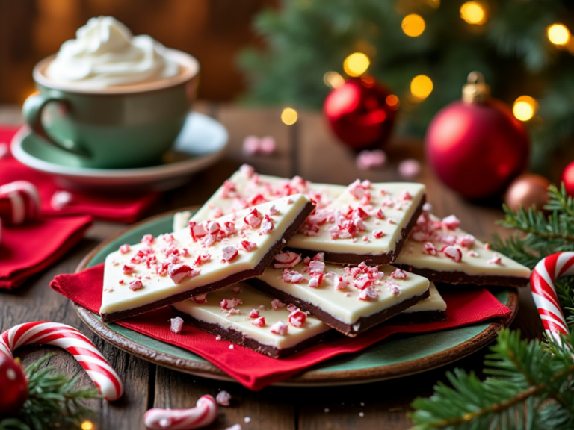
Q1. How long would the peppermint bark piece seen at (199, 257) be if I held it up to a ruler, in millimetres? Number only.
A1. 126

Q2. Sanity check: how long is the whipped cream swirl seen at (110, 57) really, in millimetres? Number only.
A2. 85

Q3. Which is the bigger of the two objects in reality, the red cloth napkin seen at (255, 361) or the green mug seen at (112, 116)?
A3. red cloth napkin

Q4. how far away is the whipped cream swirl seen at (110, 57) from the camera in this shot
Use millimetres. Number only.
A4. 663

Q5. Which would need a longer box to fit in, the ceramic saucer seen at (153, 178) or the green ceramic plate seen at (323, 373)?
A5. green ceramic plate

